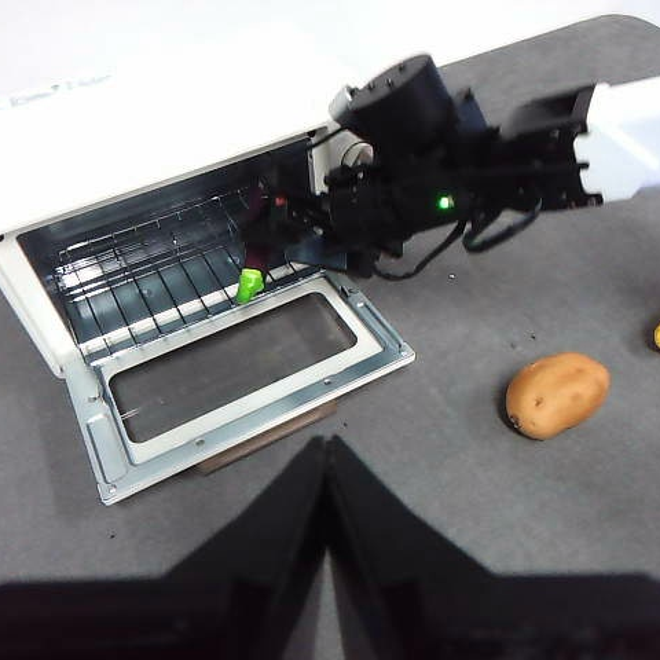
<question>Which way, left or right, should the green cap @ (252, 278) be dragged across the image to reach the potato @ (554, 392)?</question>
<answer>right</answer>
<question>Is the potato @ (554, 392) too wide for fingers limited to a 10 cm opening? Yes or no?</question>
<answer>no</answer>
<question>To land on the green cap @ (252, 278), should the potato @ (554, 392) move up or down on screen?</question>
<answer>up</answer>
